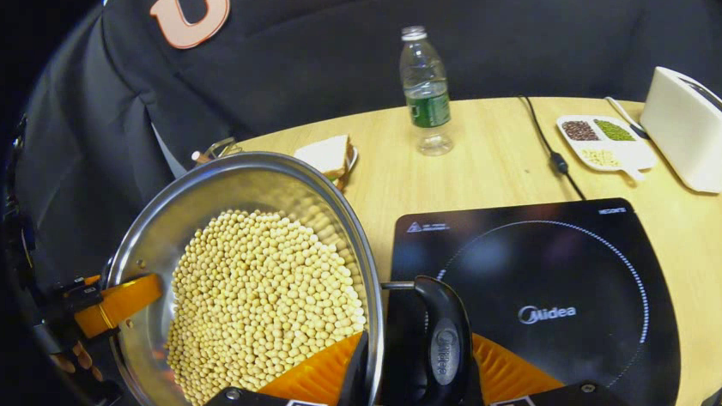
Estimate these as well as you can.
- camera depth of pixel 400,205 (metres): 0.32
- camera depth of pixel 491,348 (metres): 0.10
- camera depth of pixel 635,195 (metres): 0.22
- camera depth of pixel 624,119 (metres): 0.31
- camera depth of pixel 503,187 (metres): 0.29
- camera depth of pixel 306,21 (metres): 0.43
